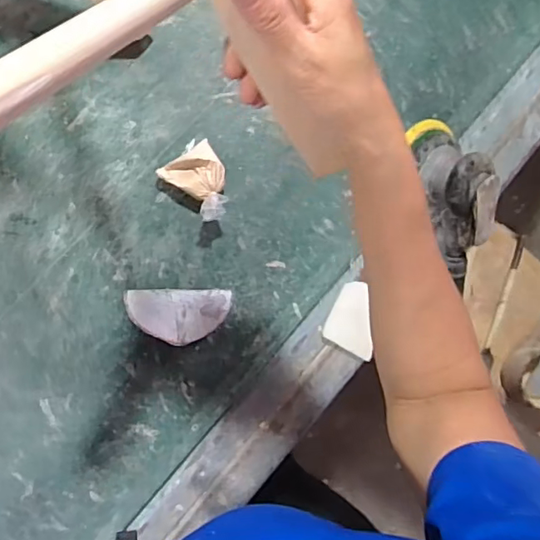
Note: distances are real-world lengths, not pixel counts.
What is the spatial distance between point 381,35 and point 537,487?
53.3cm

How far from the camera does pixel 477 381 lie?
37.9cm

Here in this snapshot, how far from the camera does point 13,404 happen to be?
56.5cm

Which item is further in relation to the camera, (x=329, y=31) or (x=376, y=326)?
(x=376, y=326)

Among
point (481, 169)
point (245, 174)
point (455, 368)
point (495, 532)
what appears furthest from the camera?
point (245, 174)

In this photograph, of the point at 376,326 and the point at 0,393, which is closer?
the point at 376,326

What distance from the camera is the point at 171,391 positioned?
58.7 centimetres

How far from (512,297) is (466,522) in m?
0.539

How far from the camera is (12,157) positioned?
581 mm

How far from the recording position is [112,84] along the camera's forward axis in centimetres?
60.1

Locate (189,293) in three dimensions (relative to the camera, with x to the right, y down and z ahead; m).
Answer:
(-0.089, 0.025, 0.594)

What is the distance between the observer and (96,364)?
0.577 meters

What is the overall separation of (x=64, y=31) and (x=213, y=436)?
0.452m

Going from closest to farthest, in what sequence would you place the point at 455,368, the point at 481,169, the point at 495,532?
the point at 495,532 < the point at 455,368 < the point at 481,169

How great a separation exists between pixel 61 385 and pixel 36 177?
0.744ft

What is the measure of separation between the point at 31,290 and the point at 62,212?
0.090m

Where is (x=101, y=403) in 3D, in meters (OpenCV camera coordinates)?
(-0.179, 0.141, 0.574)

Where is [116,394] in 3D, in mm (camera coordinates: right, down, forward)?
(-164, 132, 577)

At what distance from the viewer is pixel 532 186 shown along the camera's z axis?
4.411ft

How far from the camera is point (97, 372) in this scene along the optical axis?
0.577 m

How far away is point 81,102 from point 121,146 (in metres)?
0.066

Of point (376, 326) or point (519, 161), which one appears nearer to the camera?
point (376, 326)

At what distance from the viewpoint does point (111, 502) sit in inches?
22.28
